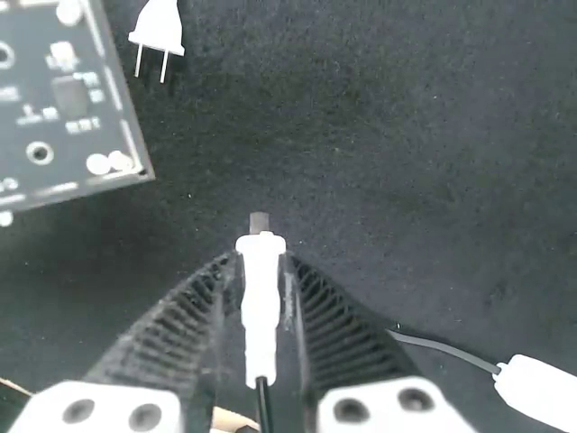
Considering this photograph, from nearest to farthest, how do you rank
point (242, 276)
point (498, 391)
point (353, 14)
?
point (242, 276) < point (353, 14) < point (498, 391)

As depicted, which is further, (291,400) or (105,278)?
(291,400)

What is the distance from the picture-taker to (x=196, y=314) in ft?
0.327

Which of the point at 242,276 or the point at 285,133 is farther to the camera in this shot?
the point at 285,133

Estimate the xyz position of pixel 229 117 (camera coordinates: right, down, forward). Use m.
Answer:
(-0.027, -0.047, 0.208)

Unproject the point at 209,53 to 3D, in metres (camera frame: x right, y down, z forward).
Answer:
(-0.036, -0.076, 0.200)

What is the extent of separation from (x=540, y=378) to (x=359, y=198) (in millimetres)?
158

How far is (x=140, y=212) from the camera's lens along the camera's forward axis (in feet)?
0.723

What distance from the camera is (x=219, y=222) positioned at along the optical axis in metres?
0.222

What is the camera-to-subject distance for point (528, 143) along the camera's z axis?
0.701ft

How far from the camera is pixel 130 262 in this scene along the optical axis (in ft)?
0.746

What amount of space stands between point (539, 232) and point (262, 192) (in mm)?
154

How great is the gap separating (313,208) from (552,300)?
15.0cm

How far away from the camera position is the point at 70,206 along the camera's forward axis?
219 millimetres

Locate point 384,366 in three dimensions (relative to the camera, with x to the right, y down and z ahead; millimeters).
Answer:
(21, 32, 85)

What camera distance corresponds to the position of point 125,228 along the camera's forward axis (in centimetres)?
22.2

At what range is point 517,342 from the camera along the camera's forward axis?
244 millimetres

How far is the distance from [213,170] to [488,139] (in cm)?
14.4

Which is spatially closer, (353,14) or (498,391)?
(353,14)

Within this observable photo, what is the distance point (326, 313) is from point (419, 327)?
0.161 m

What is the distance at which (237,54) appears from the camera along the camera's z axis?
0.200 m

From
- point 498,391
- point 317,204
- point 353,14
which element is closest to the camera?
point 353,14

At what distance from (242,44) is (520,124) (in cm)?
14.6
